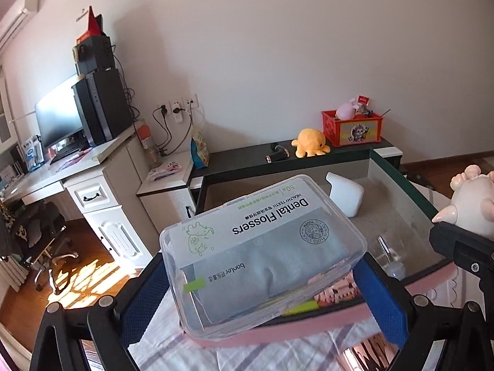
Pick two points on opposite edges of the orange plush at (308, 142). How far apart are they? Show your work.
Physical span ≈ 19.2 cm
Edge pixels: (291, 145), (326, 140)
Span in the image = √((326 - 291)² + (145 - 140)²) = 35 px
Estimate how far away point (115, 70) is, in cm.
88.4
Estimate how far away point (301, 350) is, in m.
0.16
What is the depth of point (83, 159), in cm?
76.4
